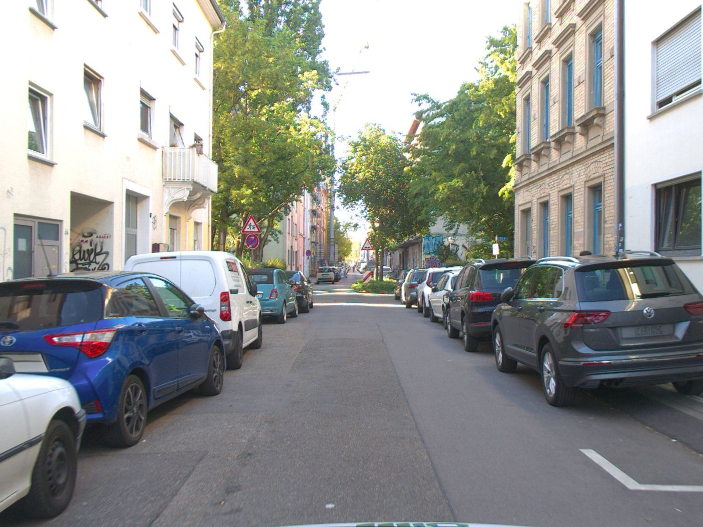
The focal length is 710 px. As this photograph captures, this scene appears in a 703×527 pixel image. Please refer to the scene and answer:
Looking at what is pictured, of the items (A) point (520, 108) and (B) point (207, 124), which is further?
(B) point (207, 124)

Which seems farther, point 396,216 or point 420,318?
point 396,216

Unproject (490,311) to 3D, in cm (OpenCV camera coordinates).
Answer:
(251, 83, 1277)

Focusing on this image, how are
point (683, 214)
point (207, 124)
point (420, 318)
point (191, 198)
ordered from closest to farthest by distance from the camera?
point (683, 214)
point (420, 318)
point (191, 198)
point (207, 124)

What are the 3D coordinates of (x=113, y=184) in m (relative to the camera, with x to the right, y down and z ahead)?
(-5.91, -1.87, 17.81)

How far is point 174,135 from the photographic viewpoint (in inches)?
947

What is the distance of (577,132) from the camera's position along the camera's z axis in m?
18.7

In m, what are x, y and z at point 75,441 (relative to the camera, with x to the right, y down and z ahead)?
(-1.84, 1.13, 4.81)

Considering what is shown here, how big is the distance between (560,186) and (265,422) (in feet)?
50.1

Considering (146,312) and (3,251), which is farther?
(3,251)

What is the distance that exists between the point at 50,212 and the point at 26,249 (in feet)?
3.36

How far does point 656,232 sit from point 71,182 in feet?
39.5

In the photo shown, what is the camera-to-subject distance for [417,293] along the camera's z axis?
26.8 meters

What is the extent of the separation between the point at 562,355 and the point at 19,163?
10.0 metres

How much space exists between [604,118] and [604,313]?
1052 centimetres

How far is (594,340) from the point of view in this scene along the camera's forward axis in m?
7.48

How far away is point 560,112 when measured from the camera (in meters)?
20.4

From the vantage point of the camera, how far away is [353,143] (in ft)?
153

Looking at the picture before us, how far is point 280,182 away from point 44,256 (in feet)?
75.0

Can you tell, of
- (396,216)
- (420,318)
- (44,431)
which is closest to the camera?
(44,431)

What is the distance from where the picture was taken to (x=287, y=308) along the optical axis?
20218 mm

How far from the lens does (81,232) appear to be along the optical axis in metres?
18.0

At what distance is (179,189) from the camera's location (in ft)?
74.1
